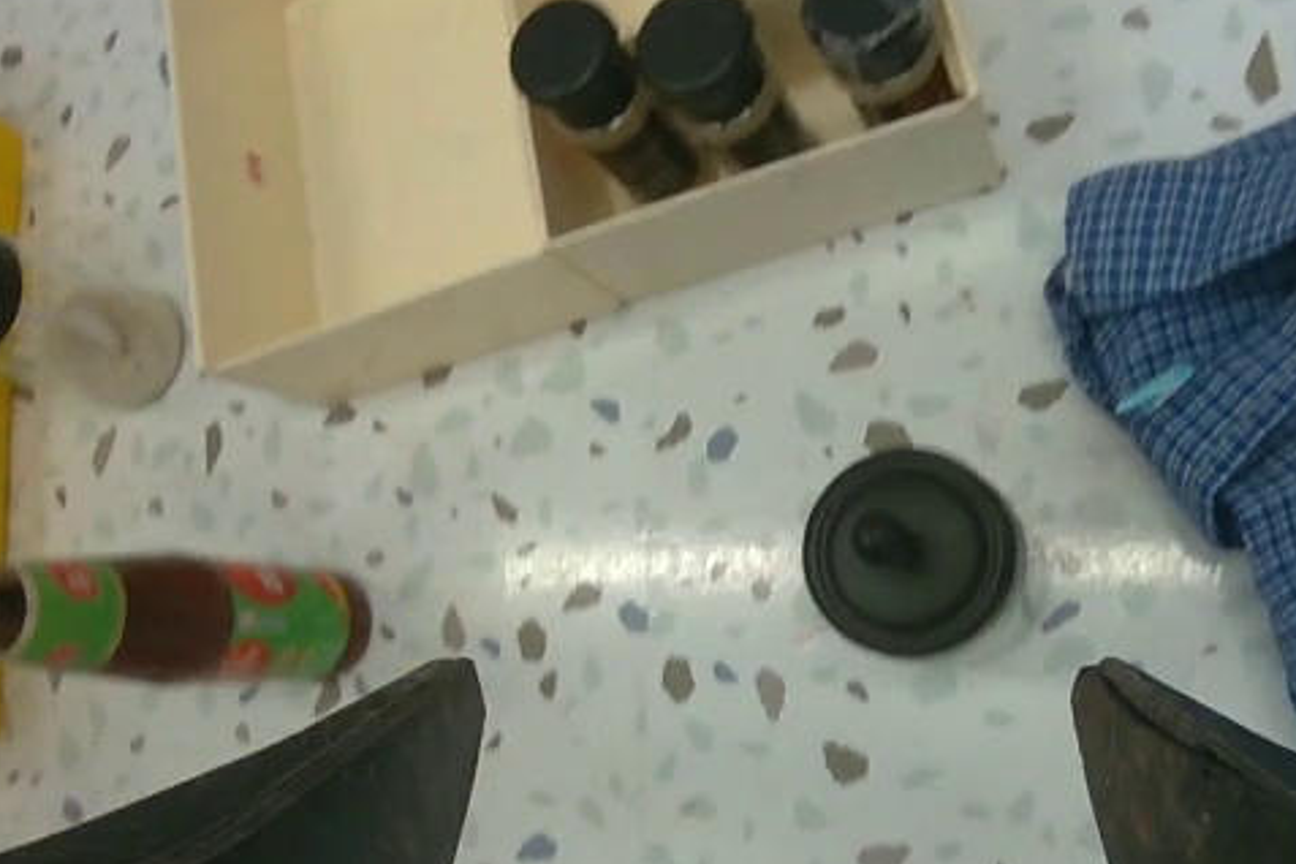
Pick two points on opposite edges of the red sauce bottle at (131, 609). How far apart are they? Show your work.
True span ≈ 4.4 cm
Endpoints: (131, 558), (131, 677)
Span in pixels = 677 − 558 = 119 px
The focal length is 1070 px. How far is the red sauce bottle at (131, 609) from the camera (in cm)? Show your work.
Depth = focal length × true span / span in pixels = 1070 × 4.4 / 119 = 39.6 cm
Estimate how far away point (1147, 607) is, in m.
0.391
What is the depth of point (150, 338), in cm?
53.0
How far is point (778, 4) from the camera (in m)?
0.398
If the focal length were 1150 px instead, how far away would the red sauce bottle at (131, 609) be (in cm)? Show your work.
Depth = focal length × true span / span in pixels = 1150 × 4.4 / 119 = 42.5 cm
